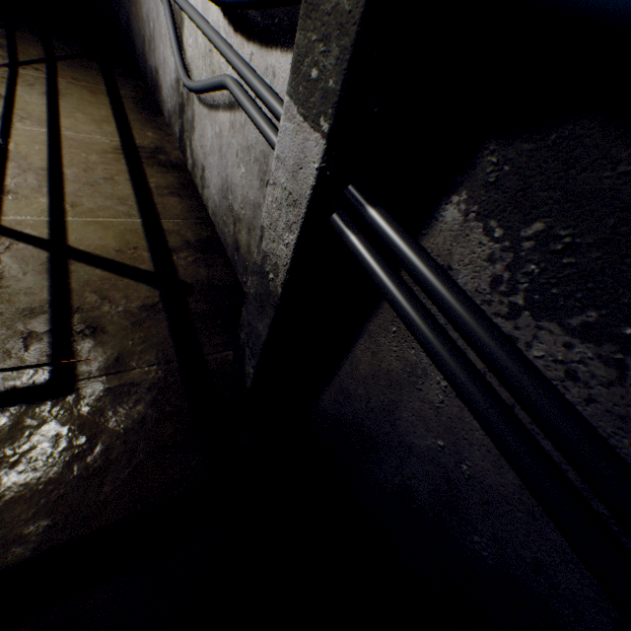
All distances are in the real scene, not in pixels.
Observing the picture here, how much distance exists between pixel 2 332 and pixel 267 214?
1.38 metres

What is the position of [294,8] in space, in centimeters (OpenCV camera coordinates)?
(-8, -112, 115)

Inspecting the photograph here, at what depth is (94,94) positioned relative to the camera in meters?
3.36

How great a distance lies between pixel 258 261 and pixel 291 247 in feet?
0.98

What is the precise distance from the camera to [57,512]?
111 cm

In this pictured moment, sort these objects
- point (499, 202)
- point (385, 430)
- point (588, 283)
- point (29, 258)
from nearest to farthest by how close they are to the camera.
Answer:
point (588, 283)
point (499, 202)
point (385, 430)
point (29, 258)

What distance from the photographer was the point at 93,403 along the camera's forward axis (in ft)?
4.52

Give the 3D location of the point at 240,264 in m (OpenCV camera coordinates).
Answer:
(-0.51, -0.34, 2.12)

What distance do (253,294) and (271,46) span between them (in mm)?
1054

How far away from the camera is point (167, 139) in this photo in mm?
3201

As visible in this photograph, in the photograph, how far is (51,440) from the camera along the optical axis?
124 cm

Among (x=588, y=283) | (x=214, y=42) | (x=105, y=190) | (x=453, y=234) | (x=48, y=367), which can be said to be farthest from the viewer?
(x=105, y=190)

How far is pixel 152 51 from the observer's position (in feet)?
11.6

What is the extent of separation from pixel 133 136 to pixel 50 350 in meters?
2.49

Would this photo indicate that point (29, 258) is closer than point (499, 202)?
No

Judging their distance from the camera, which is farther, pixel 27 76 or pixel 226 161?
pixel 27 76

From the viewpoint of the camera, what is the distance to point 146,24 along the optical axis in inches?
139

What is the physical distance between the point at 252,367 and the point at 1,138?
2739 mm

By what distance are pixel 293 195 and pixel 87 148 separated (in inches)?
107

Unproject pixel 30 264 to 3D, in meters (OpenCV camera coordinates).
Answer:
(-1.57, -0.28, 1.74)

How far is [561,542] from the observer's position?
661mm

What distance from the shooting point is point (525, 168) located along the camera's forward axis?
0.60 metres

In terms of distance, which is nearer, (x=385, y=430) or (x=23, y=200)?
(x=385, y=430)
